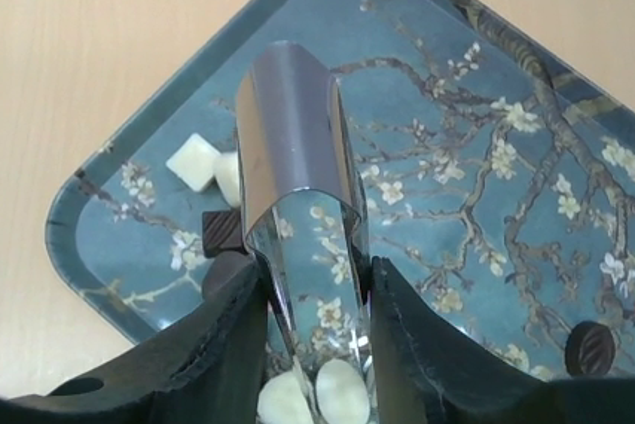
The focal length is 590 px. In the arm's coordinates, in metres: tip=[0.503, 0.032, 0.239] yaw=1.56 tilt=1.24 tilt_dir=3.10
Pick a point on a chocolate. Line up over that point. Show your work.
Chocolate: at (592, 347)
Going straight down, the gripper lands at: (318, 274)
Offset right in the picture ~ 0.163 m
Offset up in the picture ~ 0.003 m
Picture right, in the arm's axes = (cos(yaw), sin(yaw)) = (cos(1.56), sin(1.56)) = (0.011, 1.000)
Picture up, in the arm's axes = (-sin(yaw), cos(yaw)) = (-1.000, 0.011)
Move = offset right * picture right + offset up * picture up = 0.163 * (0.011, 1.000) + 0.003 * (-1.000, 0.011) = (-0.001, 0.163) m
Target = tip + move = (0.503, 0.032) + (-0.001, 0.163) = (0.502, 0.195) m
Distance to move = sqrt((-0.001)**2 + 0.163**2) = 0.163 m
Lined up before the move (within 0.02 m)? 0.163 >= 0.02, so no
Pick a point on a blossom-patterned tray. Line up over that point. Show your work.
Blossom-patterned tray: at (536, 210)
Going straight down, the gripper lands at: (318, 274)
Offset right in the picture ~ 0.144 m
Offset up in the picture ~ 0.089 m
Picture right, in the arm's axes = (cos(yaw), sin(yaw)) = (cos(1.56), sin(1.56)) = (0.011, 1.000)
Picture up, in the arm's axes = (-sin(yaw), cos(yaw)) = (-1.000, 0.011)
Move = offset right * picture right + offset up * picture up = 0.144 * (0.011, 1.000) + 0.089 * (-1.000, 0.011) = (-0.087, 0.145) m
Target = tip + move = (0.503, 0.032) + (-0.087, 0.145) = (0.416, 0.177) m
Distance to move = sqrt((-0.087)**2 + 0.145**2) = 0.169 m
Lined up before the move (within 0.02 m)? 0.169 >= 0.02, so no
